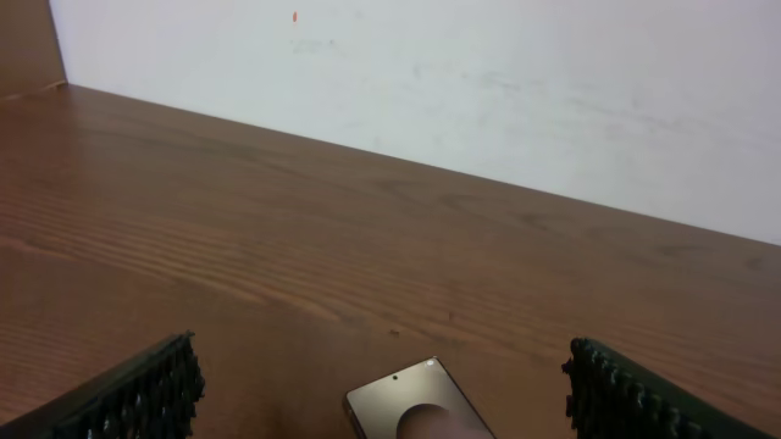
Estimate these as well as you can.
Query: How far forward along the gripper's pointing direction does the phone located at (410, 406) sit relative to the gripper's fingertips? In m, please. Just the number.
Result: 0.106
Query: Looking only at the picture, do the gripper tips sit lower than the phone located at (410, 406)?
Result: no
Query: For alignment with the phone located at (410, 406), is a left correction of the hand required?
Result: no
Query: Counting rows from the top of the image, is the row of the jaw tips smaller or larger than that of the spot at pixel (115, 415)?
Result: smaller
